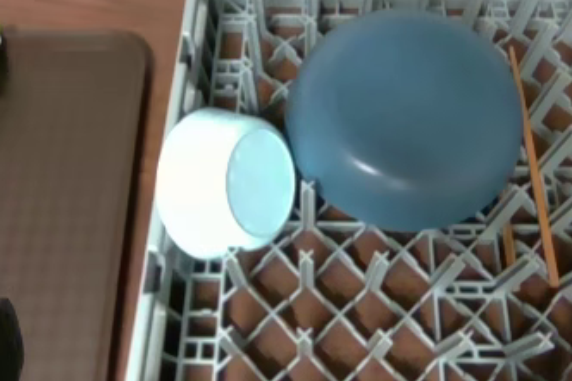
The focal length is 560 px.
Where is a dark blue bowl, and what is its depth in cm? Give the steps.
Location: (404, 104)
Opposite edges: (286, 120), (521, 120)
Span in the image = 521 - 286 = 235 px
Real span ≈ 18.5 cm
Depth = focal length * real span / span in the image = 560 * 18.5 / 235 = 44.1 cm
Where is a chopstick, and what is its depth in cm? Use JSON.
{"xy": [534, 161], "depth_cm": 49.7}
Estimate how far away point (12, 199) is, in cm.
51.3
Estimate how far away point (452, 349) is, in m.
0.43
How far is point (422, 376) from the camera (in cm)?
42.7
